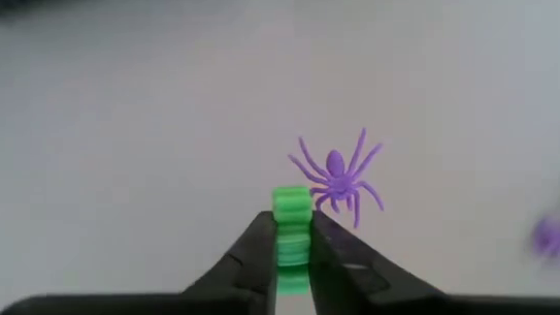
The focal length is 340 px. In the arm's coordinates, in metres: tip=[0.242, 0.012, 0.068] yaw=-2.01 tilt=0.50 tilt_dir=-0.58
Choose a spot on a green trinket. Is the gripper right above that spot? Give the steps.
Green trinket: pixel (292, 228)
Spot straight below the gripper: (293, 231)
Error right in the image ~ -0.002 m
Error up in the image ~ 0.001 m
Image right, in the arm's axes = (cos(yaw), sin(yaw)) = (cos(-2.01), sin(-2.01)) = (-0.425, -0.905)
Image up, in the arm's axes = (-sin(yaw), cos(yaw)) = (0.905, -0.425)
Move = error right * image right + error up * image up = -0.002 * (-0.425, -0.905) + 0.001 * (0.905, -0.425) = (0.002, 0.001) m
Target = tip + move = (0.242, 0.012) + (0.002, 0.001) = (0.244, 0.013) m
Length of the move = sqrt(0.002**2 + 0.001**2) = 0.002 m
Lined up (within 0.02 m)? 0.002 < 0.02, so yes
